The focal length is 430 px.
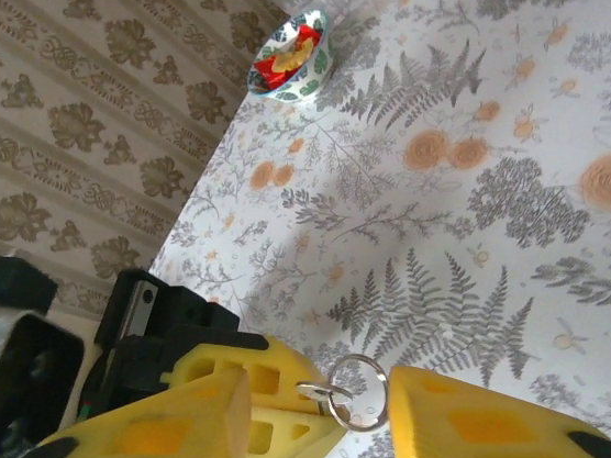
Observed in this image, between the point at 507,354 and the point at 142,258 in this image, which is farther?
the point at 142,258

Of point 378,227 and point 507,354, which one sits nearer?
point 507,354

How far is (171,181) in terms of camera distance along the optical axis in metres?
0.682

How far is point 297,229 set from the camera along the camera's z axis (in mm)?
431

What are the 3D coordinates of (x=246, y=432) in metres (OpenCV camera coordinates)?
(-0.013, 0.046, 0.097)

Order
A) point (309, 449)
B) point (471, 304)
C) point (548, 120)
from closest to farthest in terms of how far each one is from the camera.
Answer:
point (309, 449) < point (471, 304) < point (548, 120)

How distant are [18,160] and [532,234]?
1.946ft

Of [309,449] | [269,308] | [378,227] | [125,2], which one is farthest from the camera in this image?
[125,2]

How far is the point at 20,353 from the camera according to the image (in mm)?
116

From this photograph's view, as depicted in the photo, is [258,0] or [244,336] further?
[258,0]

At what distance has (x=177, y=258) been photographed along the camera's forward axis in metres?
0.563

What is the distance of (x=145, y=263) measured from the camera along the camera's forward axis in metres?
0.681

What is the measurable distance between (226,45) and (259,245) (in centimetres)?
40.4

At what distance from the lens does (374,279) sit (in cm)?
34.2

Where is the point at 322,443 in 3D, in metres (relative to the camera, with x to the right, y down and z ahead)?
(0.006, 0.073, 0.145)

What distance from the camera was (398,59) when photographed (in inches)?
17.49

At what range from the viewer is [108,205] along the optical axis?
2.068 feet

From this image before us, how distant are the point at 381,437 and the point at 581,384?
12.5 cm

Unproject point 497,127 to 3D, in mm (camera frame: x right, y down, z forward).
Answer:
(148, -78, 327)

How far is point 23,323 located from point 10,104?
21.39 inches

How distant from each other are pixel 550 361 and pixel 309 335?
18.3cm

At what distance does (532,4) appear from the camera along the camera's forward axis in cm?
35.7

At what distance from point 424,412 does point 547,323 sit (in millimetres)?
215
